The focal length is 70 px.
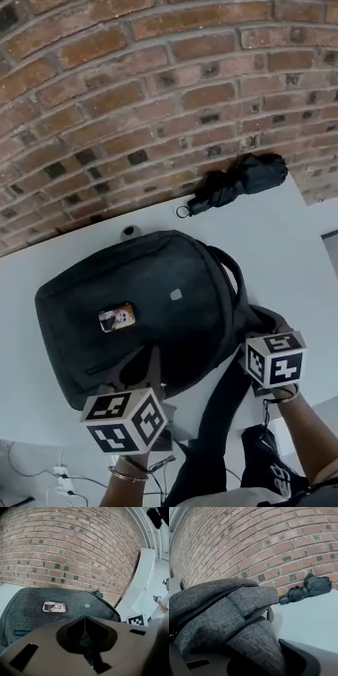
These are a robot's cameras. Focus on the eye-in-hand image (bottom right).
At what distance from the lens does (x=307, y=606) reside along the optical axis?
22.4cm

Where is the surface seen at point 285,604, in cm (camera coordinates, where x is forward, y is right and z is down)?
(33.4, 15.7, 6.1)

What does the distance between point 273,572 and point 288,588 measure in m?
0.128

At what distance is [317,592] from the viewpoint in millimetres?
254

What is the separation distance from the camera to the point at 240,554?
0.475m

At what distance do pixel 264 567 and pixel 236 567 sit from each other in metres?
0.194

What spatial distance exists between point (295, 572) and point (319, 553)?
17.5cm

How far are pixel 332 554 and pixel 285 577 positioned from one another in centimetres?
30.9

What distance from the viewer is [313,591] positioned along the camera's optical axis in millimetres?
261

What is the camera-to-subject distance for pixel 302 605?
256 millimetres

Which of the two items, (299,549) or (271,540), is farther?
(271,540)

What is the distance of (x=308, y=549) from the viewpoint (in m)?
0.296

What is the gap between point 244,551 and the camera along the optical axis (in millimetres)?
458

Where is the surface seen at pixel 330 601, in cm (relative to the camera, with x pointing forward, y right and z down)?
(17.1, 28.1, 2.7)

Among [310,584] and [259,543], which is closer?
[310,584]

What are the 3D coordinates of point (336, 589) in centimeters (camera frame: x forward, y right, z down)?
(25.2, 47.0, -3.9)

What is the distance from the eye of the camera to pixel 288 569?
37.0cm

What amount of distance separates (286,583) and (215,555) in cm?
57.4

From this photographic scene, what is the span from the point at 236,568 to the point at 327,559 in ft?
1.828

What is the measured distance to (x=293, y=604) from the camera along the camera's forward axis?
0.984ft

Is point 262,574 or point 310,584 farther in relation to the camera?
point 262,574
